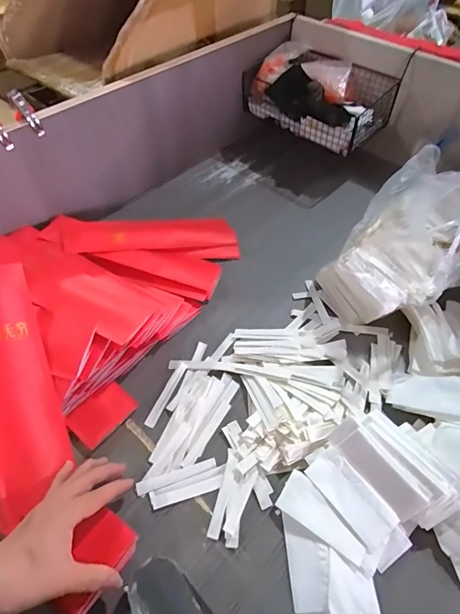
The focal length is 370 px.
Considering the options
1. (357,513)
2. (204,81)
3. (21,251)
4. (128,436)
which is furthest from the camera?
(204,81)

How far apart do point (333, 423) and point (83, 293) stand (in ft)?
1.174

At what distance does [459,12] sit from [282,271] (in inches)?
52.17

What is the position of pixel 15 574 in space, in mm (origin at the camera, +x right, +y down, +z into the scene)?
(-176, 220, 300)

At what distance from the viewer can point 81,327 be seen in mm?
457

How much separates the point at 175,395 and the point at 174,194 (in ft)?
1.359

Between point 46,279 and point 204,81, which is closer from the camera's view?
point 46,279

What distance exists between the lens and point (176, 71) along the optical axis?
2.055 ft

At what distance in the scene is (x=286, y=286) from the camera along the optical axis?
591 mm

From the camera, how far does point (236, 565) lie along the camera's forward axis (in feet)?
1.230

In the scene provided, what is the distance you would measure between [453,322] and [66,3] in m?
1.040

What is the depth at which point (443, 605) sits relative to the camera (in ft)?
1.175

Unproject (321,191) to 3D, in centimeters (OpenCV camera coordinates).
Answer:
(18.8, -23.7, 75.5)

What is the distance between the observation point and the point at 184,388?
1.586 feet

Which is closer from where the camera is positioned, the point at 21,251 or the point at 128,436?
the point at 128,436

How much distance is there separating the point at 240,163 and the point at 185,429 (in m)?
0.581

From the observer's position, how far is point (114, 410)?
1.473 feet

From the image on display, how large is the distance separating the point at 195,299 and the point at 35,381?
9.23 inches

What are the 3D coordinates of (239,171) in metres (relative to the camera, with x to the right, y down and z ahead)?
(0.020, -0.288, 0.782)

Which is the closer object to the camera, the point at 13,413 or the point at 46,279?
the point at 13,413

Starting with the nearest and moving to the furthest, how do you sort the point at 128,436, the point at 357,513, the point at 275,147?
the point at 357,513 < the point at 128,436 < the point at 275,147

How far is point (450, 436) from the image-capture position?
408 millimetres

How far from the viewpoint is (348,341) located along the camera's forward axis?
21.01 inches
